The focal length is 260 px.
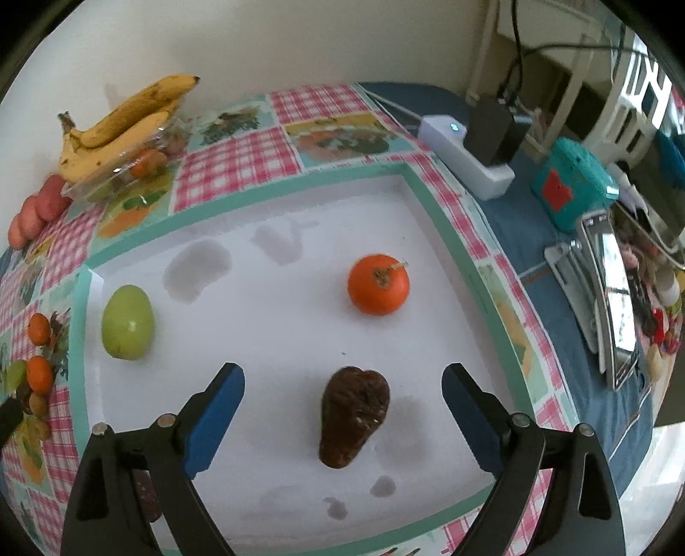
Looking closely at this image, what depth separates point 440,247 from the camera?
0.173 meters

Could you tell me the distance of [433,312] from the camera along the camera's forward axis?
6.42 inches

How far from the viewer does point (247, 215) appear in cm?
18.4

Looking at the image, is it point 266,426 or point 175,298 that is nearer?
point 266,426

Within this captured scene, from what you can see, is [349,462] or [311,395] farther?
[311,395]

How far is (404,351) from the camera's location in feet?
0.501

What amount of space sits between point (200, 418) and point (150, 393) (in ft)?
0.363

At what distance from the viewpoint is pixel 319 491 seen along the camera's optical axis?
0.118 meters

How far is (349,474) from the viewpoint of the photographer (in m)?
0.123

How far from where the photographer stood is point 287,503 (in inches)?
4.47

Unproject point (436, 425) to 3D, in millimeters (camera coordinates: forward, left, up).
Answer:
(134, -57, -78)

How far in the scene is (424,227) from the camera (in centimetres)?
18.4

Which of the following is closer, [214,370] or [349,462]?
[349,462]

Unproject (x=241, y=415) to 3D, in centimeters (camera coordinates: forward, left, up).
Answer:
(13.4, 5.8, -7.1)

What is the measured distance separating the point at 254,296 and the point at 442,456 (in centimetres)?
15.6

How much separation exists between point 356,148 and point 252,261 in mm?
151

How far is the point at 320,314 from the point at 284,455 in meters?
0.088

